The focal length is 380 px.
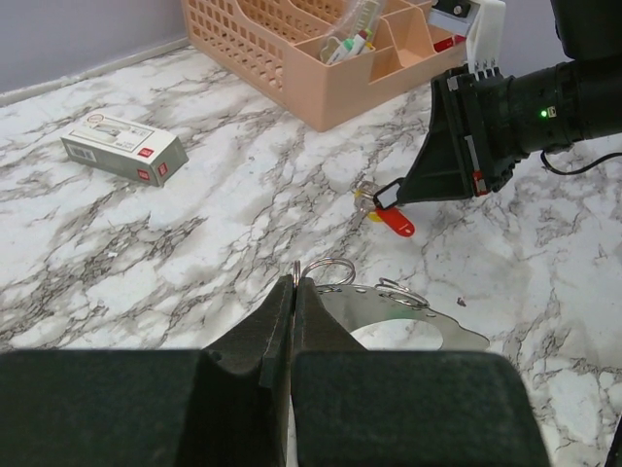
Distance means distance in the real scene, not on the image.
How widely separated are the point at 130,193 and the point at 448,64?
1.699 ft

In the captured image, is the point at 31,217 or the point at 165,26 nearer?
the point at 31,217

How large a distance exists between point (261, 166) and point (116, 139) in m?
0.15

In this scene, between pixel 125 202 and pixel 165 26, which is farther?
pixel 165 26

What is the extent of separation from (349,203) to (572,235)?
9.57 inches

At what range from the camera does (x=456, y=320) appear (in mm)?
328

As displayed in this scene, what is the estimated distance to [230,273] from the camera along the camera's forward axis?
34.1 cm

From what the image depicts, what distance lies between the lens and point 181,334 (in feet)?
0.99

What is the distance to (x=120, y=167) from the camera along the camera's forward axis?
15.73 inches

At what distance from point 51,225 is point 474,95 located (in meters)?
0.39

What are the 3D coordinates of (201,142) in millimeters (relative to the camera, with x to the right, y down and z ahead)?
(-136, -115, 457)

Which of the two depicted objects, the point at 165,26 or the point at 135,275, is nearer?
the point at 135,275

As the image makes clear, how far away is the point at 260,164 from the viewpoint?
439 mm

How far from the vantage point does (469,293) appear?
0.35m

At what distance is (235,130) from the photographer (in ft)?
1.56

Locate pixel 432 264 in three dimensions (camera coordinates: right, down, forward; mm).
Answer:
(114, 25, 366)

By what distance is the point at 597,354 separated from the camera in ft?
1.04

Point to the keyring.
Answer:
[404, 294]
